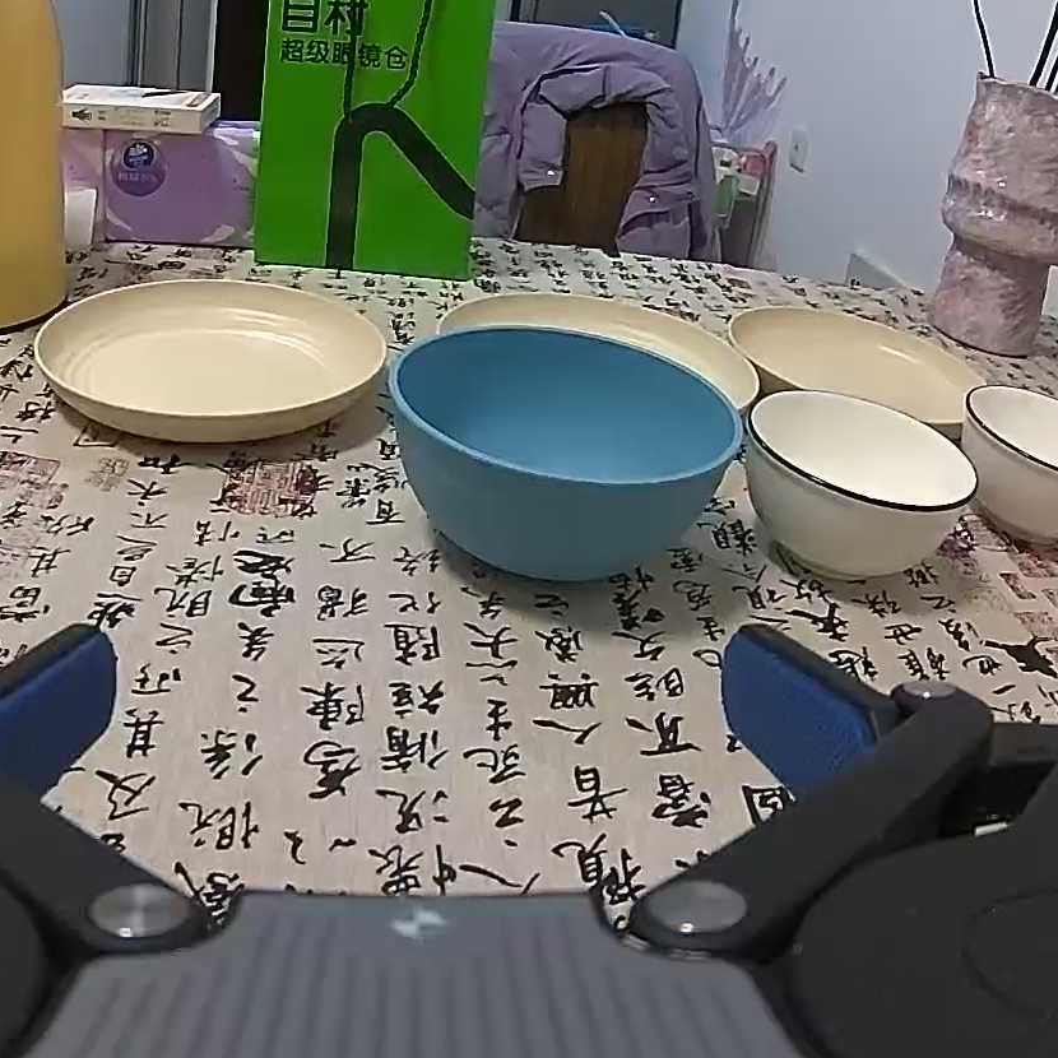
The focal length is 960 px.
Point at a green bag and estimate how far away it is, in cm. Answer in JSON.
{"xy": [379, 18], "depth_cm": 69.5}
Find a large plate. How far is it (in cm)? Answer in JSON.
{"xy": [159, 358], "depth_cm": 57.5}
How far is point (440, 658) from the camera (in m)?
0.355
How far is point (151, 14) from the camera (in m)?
3.894
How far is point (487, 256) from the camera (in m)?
0.848
